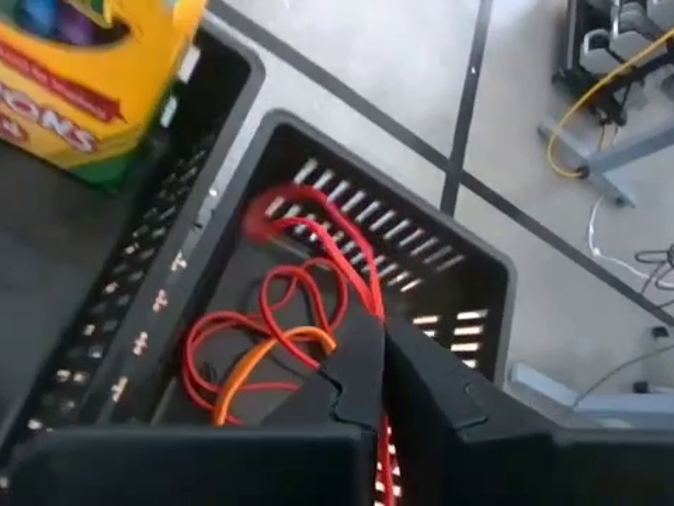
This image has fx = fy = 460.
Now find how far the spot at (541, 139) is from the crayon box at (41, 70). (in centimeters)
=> About 228.7 centimeters, straight-line.
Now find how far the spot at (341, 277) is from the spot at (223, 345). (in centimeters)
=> About 5.6 centimeters, straight-line.
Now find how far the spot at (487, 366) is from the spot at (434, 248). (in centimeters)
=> About 4.8 centimeters, straight-line.
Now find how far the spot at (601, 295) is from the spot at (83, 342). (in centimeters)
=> About 223.7 centimeters, straight-line.
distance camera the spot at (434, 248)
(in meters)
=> 0.177 meters.
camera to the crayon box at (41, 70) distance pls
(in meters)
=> Its depth is about 0.108 meters.
